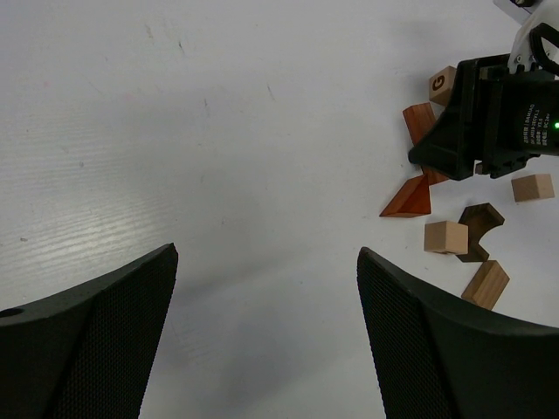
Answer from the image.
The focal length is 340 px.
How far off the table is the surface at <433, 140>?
It's 4.0 centimeters up.
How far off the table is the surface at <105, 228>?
It's 0.0 centimeters up.
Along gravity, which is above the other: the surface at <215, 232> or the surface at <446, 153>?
The surface at <446, 153> is higher.
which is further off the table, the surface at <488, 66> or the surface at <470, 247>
It's the surface at <488, 66>.
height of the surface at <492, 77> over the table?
Its height is 11.6 centimeters.
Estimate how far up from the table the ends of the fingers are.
The drop is 14.0 centimeters.
